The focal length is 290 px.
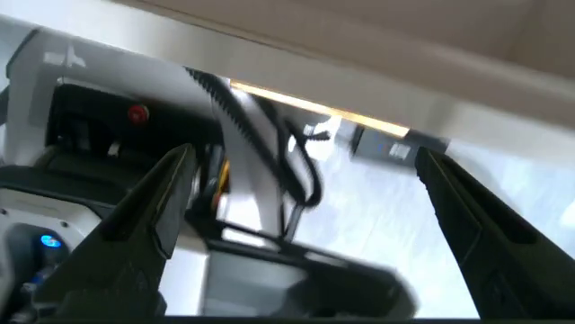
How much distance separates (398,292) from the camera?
1.000 ft

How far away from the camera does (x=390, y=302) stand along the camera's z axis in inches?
11.95

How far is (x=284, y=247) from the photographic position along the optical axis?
0.988ft

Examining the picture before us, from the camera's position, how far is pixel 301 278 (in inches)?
11.67

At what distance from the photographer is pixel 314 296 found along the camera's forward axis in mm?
302

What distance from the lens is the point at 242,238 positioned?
0.301 metres

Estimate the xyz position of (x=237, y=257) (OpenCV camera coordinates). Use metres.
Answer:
(-0.048, 0.094, 0.288)

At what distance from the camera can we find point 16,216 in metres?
0.283

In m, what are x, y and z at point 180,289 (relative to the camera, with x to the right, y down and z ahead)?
(-0.108, 0.130, 0.298)

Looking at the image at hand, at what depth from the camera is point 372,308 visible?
0.995ft

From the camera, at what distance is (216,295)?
0.303 m

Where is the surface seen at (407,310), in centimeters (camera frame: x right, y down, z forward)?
(12.6, 15.5, 30.5)

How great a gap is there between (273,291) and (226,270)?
53mm
